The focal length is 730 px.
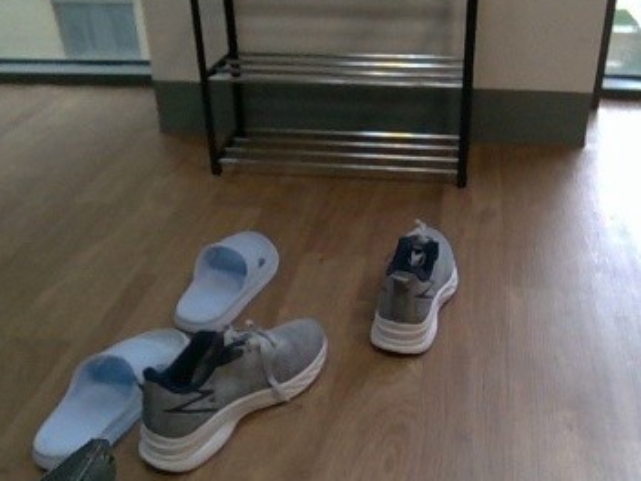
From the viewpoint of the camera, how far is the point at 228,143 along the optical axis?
5.530 feet

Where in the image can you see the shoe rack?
[332, 13]

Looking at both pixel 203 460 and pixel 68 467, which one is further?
pixel 203 460

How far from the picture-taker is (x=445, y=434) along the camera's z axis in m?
0.817

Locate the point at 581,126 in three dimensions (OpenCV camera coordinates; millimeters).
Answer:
(556, -241, 1539)

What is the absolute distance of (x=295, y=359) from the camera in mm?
893

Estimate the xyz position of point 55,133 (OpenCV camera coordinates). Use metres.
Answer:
(-0.632, -0.251, 1.790)

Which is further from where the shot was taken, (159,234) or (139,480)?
(159,234)

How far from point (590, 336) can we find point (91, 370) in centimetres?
66.1

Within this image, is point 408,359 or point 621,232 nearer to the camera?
point 408,359

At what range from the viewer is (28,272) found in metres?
1.204

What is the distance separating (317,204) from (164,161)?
414 mm

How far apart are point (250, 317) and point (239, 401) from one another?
0.229m

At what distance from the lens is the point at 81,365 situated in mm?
912

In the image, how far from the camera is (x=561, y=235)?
4.080 feet

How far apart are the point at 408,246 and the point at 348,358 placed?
191 millimetres

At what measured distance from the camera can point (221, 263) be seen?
1.134 metres

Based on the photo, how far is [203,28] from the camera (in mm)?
1598
